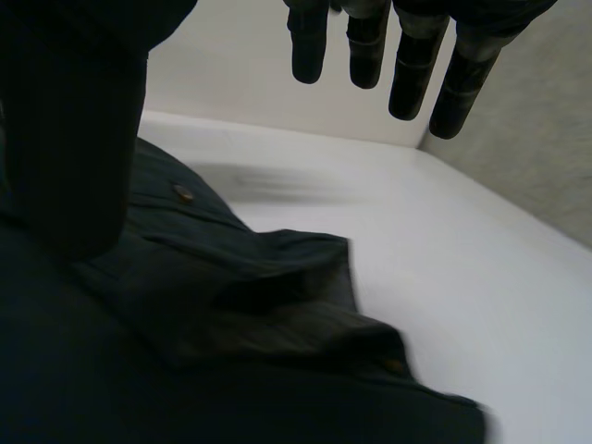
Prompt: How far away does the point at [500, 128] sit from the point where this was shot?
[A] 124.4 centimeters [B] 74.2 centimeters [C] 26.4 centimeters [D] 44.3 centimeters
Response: [B]

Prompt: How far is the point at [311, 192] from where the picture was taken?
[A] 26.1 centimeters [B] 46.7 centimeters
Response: [B]

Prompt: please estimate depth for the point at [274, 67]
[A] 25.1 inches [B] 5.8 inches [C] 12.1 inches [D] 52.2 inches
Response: [A]

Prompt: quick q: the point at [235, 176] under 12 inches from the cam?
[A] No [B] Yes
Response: [A]

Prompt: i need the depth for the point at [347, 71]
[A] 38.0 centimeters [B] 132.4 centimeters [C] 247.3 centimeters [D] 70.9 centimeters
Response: [D]

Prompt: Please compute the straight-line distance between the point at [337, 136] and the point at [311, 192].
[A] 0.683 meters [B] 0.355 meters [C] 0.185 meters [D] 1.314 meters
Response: [B]

